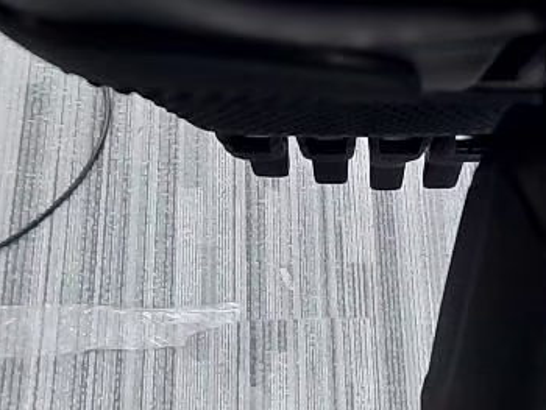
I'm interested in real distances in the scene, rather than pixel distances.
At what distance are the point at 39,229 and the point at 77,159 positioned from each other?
3.97 inches

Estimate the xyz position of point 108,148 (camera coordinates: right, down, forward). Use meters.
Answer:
(-0.210, -0.072, 0.673)

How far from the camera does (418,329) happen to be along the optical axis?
0.617 m

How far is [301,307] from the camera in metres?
0.613

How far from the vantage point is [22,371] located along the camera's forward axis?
58.5 cm

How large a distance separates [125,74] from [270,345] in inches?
22.46

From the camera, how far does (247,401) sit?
574mm

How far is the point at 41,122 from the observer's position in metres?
0.683

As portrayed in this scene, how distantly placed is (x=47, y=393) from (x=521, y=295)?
0.639 meters

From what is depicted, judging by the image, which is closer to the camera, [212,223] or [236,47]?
[236,47]

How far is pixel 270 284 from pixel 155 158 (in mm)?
231

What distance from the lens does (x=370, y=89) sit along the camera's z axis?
5.3 cm

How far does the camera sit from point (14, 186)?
2.143ft

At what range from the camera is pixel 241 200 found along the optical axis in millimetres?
660

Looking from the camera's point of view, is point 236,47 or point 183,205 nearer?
point 236,47

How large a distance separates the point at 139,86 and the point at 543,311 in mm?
57

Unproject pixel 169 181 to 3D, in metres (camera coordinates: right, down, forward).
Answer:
(-0.134, -0.029, 0.662)

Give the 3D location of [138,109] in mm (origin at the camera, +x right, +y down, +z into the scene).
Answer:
(-178, -128, 695)

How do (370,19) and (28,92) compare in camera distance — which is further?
(28,92)

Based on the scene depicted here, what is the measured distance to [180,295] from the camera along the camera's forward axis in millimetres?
616

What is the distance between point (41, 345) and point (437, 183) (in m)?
0.583
